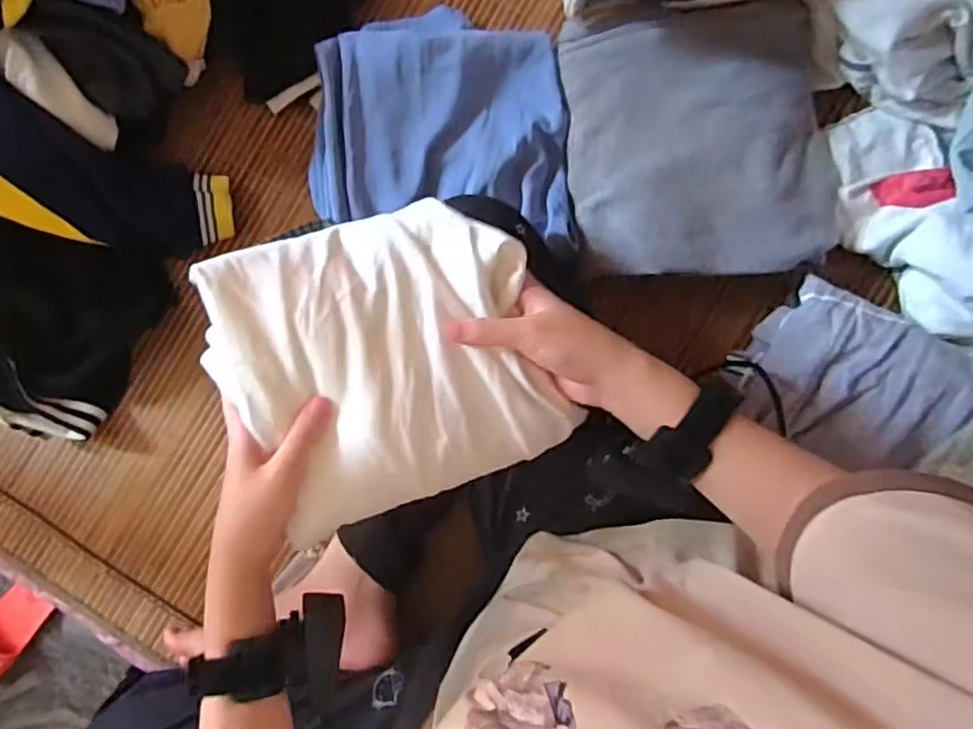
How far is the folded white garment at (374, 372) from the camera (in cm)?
44.8
